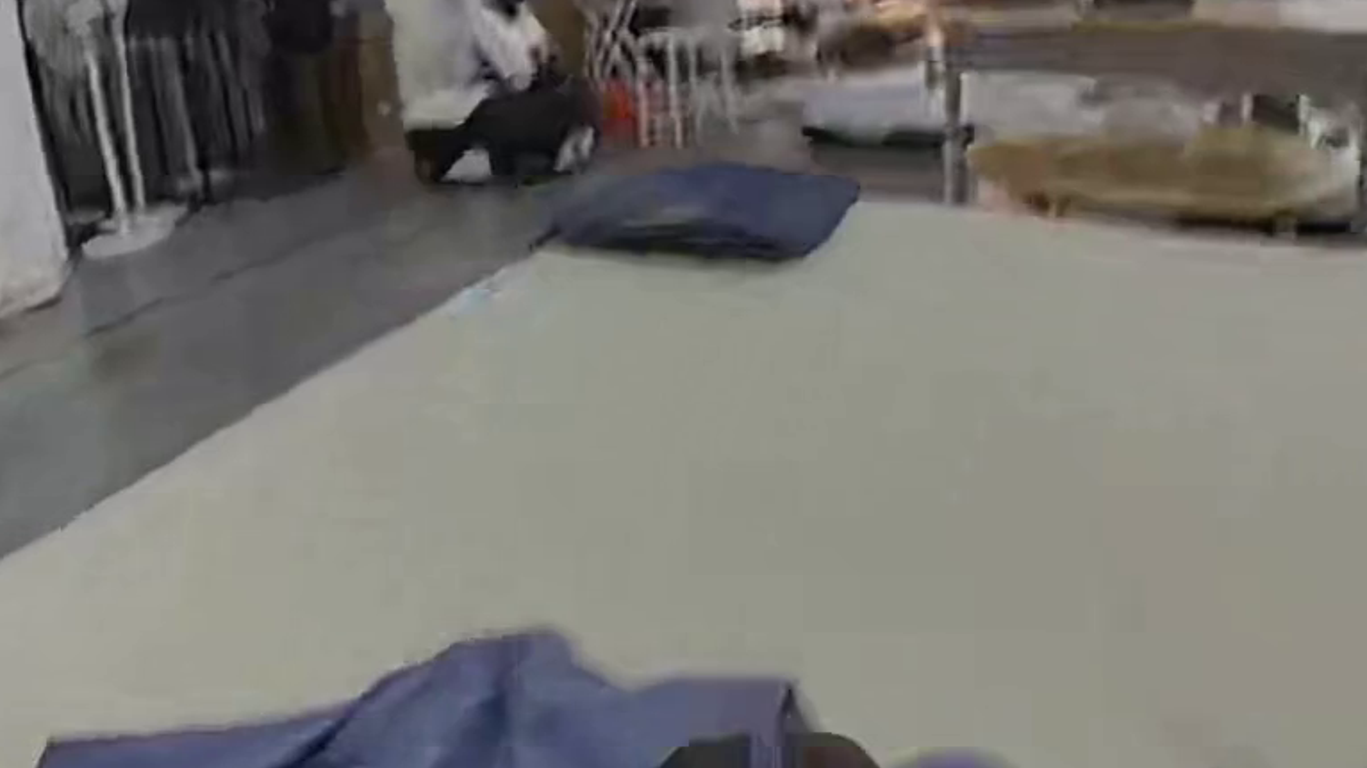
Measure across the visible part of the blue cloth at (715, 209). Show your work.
Actual size: about 28.0 cm
Endpoints: (573, 199), (840, 219)
Size in pixels = sqrt((840 - 573)^2 + (219 - 199)^2) = 268 px
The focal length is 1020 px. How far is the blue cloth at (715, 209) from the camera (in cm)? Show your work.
Distance = focal length * actual size / size in pixels = 1020 * 28.0 / 268 = 106.6 cm
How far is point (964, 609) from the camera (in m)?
0.461
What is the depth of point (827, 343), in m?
0.752
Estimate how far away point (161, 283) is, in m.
3.074
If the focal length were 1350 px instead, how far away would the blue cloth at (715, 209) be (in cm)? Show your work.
Distance = focal length * actual size / size in pixels = 1350 * 28.0 / 268 = 141.0 cm
